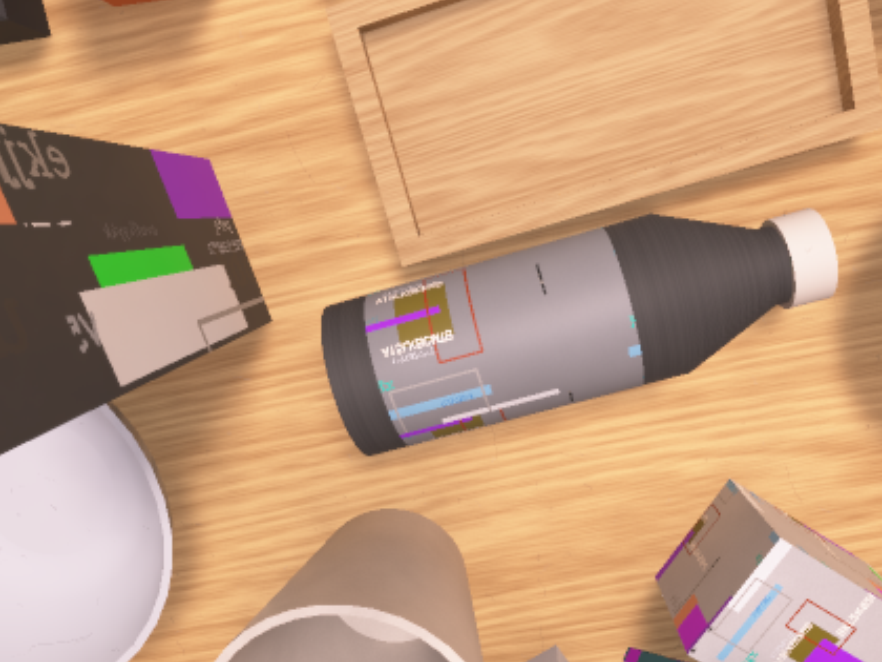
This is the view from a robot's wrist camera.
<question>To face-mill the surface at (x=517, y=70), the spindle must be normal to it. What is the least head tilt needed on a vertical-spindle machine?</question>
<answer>0°</answer>
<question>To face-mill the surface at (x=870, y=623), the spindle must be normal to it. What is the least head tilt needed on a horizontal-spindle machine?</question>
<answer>90°</answer>
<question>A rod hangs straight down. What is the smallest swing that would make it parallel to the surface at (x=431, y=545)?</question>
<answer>8°</answer>
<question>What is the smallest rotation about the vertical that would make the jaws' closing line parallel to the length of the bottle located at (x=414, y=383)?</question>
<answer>15°</answer>
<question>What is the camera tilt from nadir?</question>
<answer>10°</answer>
